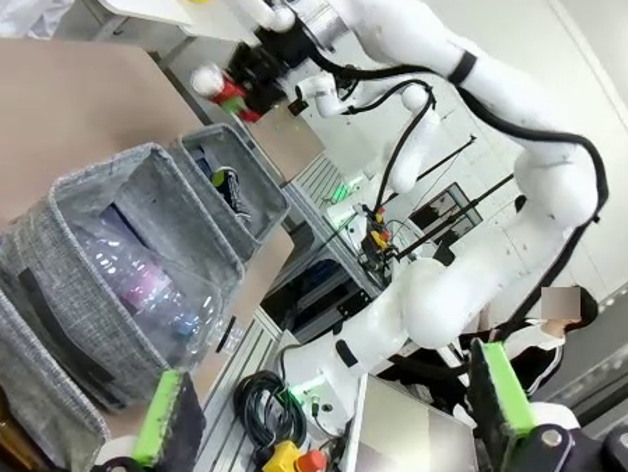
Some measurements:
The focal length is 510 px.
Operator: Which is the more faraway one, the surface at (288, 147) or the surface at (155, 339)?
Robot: the surface at (288, 147)
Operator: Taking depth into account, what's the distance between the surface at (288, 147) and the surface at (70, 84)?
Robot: 1.57 metres
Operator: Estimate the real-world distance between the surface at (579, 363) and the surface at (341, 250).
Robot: 2.09 metres
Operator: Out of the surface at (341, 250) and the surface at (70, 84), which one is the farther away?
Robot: the surface at (341, 250)
